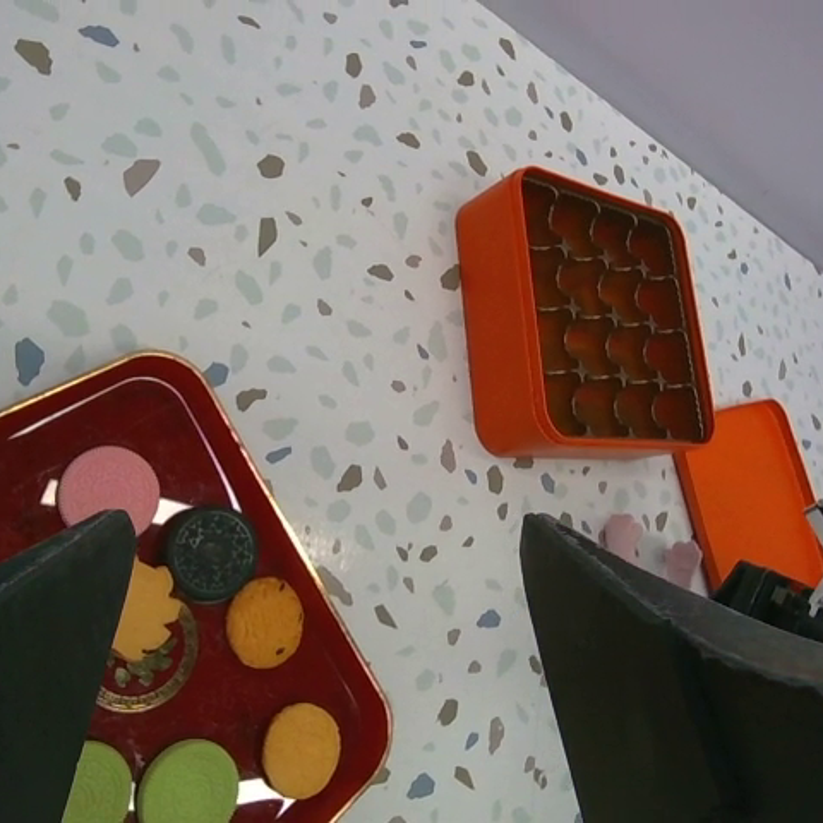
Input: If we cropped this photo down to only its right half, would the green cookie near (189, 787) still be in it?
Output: no
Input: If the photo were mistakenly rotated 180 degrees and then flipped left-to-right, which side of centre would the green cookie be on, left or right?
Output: left
